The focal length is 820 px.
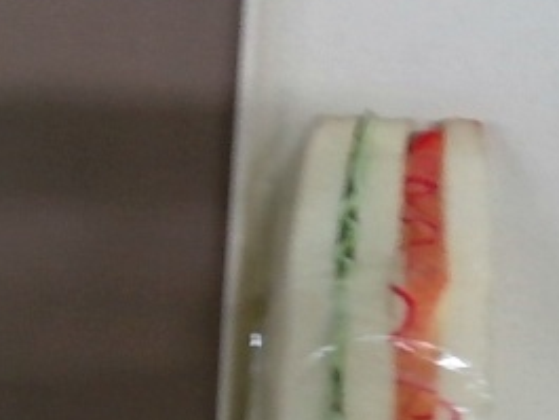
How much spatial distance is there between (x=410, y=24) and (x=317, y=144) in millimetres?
59

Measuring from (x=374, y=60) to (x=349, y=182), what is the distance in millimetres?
64

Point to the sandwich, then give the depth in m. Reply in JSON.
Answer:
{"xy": [368, 393], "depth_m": 0.163}

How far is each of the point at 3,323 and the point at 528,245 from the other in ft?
0.535

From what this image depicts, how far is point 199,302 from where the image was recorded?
25.4 cm

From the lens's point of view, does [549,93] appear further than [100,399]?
No

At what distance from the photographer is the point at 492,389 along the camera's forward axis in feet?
0.818

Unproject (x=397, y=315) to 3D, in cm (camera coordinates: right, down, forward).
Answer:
(2.4, 2.2, 16.7)

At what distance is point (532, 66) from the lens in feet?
0.752

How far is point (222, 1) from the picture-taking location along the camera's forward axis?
235 mm

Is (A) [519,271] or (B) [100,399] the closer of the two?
(A) [519,271]

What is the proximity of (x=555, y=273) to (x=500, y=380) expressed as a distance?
38 millimetres

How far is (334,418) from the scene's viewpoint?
163 millimetres

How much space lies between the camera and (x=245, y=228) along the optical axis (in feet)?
0.800

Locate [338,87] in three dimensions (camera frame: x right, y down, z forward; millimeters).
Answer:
(17, -35, 236)

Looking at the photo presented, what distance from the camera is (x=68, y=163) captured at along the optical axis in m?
0.249

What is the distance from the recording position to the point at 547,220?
0.780 feet
